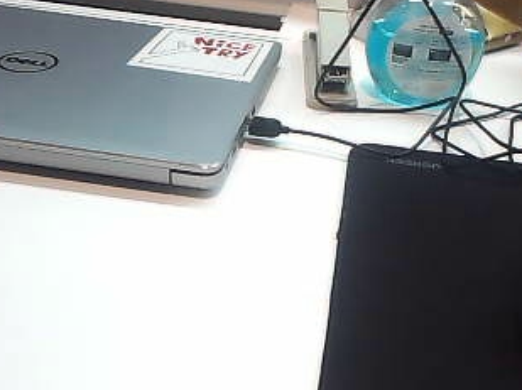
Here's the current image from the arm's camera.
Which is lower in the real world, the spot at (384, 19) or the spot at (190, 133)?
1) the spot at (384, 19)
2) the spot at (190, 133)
2) the spot at (190, 133)

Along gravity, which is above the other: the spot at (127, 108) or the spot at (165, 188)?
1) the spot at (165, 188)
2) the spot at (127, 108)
2) the spot at (127, 108)

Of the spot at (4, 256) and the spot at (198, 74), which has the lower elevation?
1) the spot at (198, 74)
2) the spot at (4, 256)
2) the spot at (4, 256)

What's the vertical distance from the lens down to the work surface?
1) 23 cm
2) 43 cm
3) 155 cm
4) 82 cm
1) 23 cm

